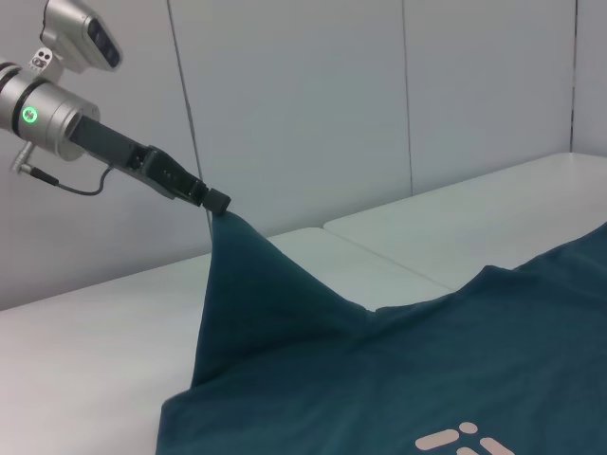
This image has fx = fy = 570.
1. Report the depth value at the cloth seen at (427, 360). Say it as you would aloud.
Fifty-three centimetres
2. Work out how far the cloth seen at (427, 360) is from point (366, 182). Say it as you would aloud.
Fifty-two centimetres
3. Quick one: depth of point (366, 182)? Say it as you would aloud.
One hundred one centimetres
